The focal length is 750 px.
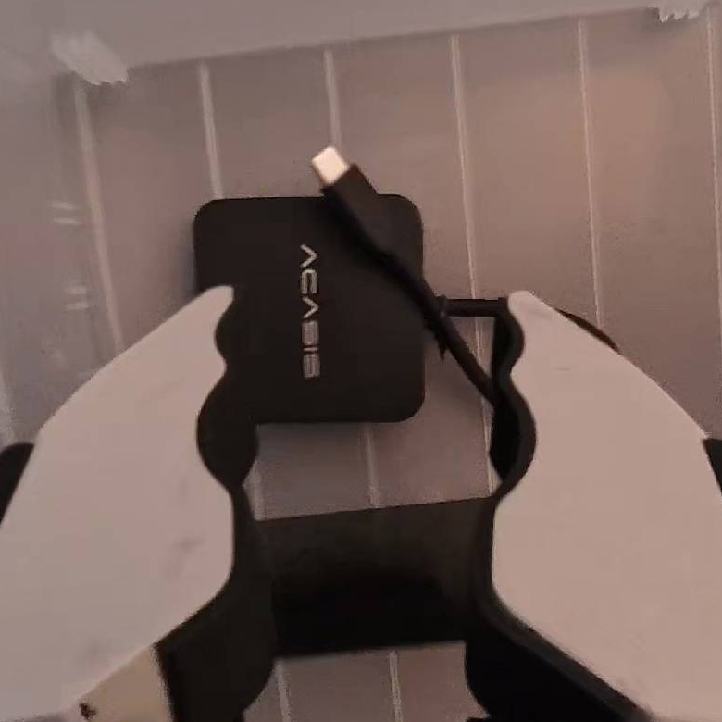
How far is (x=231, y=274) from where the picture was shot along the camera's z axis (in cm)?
19.8

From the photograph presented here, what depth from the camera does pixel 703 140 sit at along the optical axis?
0.202 m

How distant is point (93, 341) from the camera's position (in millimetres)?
216

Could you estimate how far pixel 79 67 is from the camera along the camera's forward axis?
0.640 feet

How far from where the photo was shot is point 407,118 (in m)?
0.205

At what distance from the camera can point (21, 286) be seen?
18.2 cm

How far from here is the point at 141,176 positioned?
0.689 feet

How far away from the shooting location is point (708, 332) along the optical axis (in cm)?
20.9
